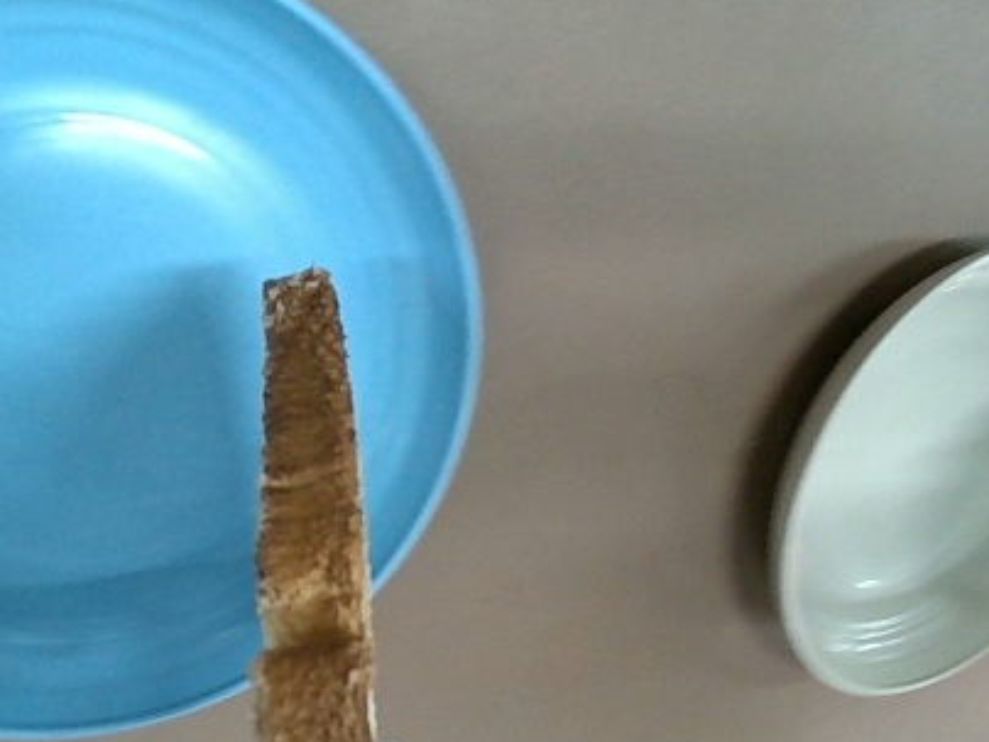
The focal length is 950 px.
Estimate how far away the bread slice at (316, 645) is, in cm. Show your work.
Actual size ≈ 1.4 cm
Edges: (264, 646), (370, 644)
Size in pixels = √((370 - 264)² + (646 - 644)²) = 106 px
Depth = focal length × actual size / size in pixels = 950 × 1.4 / 106 = 12.5 cm
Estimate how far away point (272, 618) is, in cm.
12.5
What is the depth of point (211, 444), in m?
0.263
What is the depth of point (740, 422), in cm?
35.1
